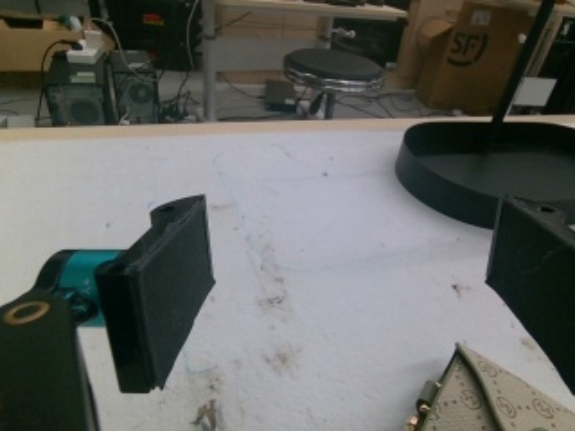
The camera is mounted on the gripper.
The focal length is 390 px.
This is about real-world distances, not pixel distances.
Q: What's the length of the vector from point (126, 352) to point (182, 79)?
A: Approx. 247.7 cm.
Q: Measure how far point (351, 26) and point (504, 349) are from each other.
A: Approx. 281.6 cm.
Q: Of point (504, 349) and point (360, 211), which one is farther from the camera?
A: Point (360, 211).
